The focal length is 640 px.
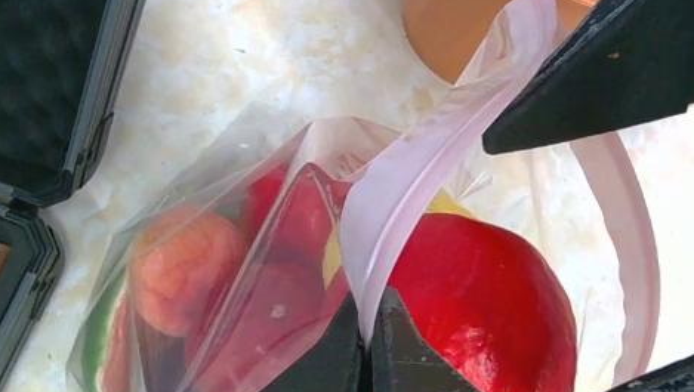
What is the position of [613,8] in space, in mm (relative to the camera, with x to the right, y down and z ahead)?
(68, -48, 161)

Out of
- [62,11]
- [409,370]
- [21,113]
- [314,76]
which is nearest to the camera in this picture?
[409,370]

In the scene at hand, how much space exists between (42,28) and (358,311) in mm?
260

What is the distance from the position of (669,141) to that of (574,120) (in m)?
0.34

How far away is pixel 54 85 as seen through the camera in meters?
0.32

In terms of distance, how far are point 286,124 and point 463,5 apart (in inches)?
5.45

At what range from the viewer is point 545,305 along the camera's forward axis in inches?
6.67

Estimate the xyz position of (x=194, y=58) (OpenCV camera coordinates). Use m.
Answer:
(-0.097, -0.088, 0.416)

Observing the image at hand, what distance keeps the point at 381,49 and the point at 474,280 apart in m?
0.31

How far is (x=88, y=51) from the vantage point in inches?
12.27

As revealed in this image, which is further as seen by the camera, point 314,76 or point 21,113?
point 314,76

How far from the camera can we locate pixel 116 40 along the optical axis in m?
0.30

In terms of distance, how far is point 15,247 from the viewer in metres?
0.33

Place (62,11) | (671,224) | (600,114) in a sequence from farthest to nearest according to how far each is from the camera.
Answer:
(671,224) → (62,11) → (600,114)

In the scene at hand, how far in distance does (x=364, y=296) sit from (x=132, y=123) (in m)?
0.32

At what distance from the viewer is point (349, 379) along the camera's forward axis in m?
0.09

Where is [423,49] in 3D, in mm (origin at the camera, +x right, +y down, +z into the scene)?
(52, -97, 428)

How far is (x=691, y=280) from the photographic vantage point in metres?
0.46

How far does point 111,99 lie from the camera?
332 mm

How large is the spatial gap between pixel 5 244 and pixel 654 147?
1.423ft

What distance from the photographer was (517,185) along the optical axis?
1.454 ft

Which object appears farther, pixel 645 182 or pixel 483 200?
pixel 645 182

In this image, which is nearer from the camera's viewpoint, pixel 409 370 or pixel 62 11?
pixel 409 370
